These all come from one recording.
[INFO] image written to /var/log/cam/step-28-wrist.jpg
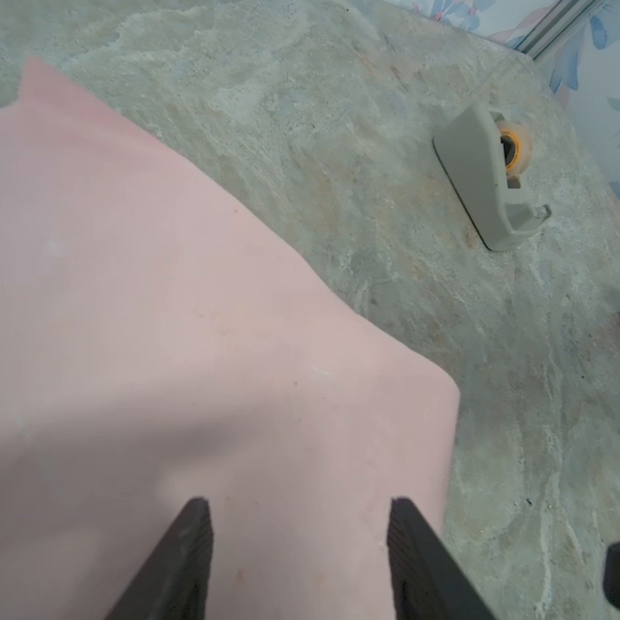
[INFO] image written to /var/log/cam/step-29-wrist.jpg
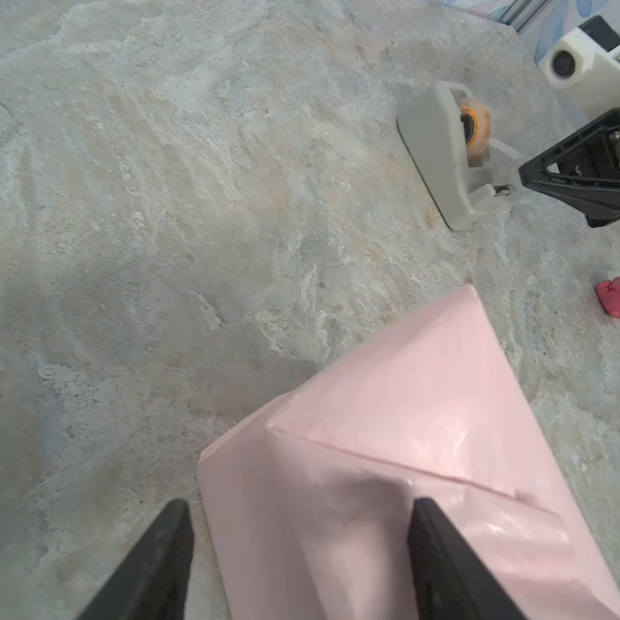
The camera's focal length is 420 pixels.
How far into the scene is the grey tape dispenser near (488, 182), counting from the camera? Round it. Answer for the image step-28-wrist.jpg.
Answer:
36 cm
